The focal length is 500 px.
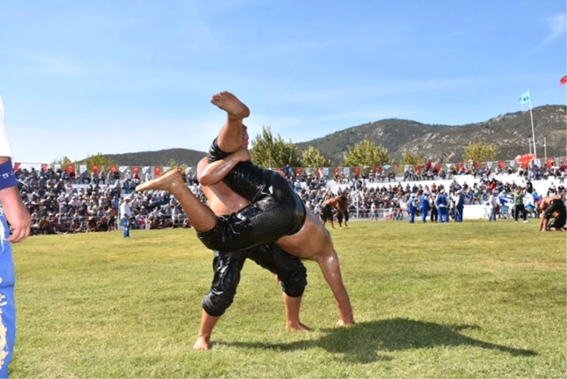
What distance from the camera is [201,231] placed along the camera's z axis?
169 inches

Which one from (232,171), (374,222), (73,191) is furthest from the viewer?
(73,191)

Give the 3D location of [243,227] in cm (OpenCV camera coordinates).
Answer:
(-35, 32, 435)

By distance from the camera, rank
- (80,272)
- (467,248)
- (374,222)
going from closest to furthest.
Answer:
(80,272)
(467,248)
(374,222)

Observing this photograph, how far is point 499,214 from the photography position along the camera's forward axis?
115ft

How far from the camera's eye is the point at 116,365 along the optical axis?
14.4ft

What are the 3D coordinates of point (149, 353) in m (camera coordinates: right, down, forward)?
(-1.26, 1.54, 4.73)

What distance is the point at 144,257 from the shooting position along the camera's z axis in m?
14.1

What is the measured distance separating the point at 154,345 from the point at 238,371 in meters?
1.30

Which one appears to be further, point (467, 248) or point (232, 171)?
point (467, 248)

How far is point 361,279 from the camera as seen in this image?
885cm

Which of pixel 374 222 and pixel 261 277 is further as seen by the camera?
pixel 374 222

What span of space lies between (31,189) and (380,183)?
32752mm

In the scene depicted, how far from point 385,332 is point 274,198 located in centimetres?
193

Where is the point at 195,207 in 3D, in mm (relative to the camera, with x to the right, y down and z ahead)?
(-733, 151, 4188)

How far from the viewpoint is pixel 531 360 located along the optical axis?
162 inches

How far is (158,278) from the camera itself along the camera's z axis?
9844mm

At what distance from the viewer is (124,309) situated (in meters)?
6.96

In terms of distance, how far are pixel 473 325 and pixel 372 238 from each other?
12850 mm

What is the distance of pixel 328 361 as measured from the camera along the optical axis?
171 inches

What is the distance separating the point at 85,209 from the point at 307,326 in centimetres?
3319

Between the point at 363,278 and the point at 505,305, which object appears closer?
the point at 505,305

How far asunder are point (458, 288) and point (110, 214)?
30.2 meters
